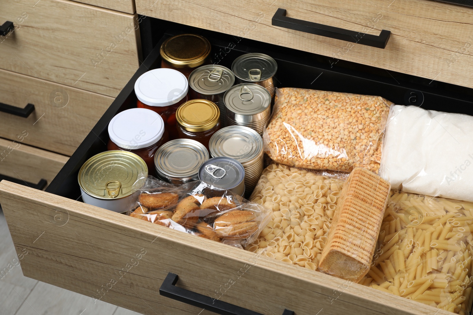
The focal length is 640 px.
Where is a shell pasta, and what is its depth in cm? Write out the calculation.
Pixel: (295, 214)
Opposite edges: (292, 263), (299, 169)
Apparent size = √((299 − 292)² + (263 − 169)²) = 94 px
Physical size ≈ 13.5 cm
Depth = focal length × physical size ÷ apparent size = 640 × 13.5 ÷ 94 = 91.9 cm
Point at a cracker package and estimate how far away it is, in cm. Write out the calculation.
Pixel: (356, 225)
Opposite edges: (340, 277), (372, 172)
Apparent size = √((372 − 340)² + (277 − 172)²) = 110 px
Physical size ≈ 14.5 cm
Depth = focal length × physical size ÷ apparent size = 640 × 14.5 ÷ 110 = 84.4 cm
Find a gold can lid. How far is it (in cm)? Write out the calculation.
Pixel: (111, 174)
Opposite edges: (79, 183), (145, 165)
Apparent size = √((145 − 79)² + (183 − 165)²) = 68 px
Physical size ≈ 9.8 cm
Depth = focal length × physical size ÷ apparent size = 640 × 9.8 ÷ 68 = 92.2 cm
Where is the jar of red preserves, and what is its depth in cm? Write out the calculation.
Pixel: (162, 94)
Opposite edges: (153, 69), (176, 138)
Apparent size = √((176 − 153)² + (138 − 69)²) = 73 px
Physical size ≈ 11.3 cm
Depth = focal length × physical size ÷ apparent size = 640 × 11.3 ÷ 73 = 99.1 cm
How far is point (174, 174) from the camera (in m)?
0.91
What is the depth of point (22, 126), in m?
1.28
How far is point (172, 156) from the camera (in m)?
0.93
